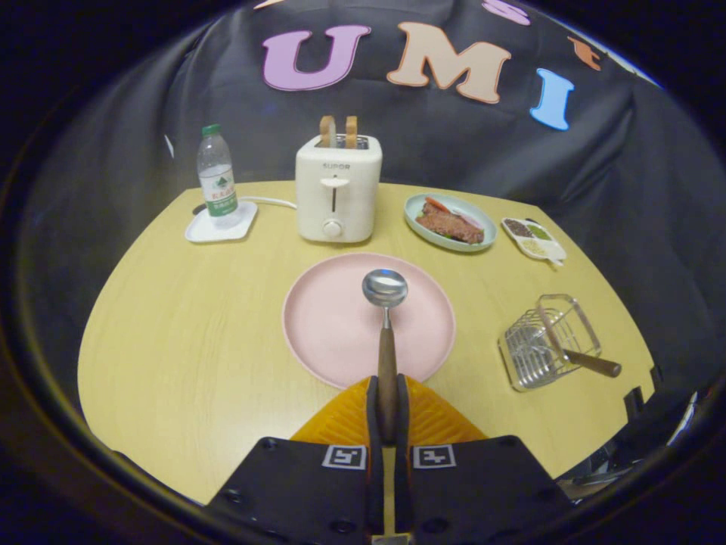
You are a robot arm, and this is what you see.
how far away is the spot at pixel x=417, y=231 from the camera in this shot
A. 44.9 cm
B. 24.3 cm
A
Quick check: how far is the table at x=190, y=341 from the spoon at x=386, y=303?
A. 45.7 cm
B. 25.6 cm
B
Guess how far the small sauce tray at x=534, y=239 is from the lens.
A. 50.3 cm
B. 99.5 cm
A
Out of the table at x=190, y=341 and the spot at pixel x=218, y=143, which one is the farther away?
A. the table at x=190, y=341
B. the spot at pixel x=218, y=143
B
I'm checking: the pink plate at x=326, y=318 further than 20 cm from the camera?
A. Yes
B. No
A
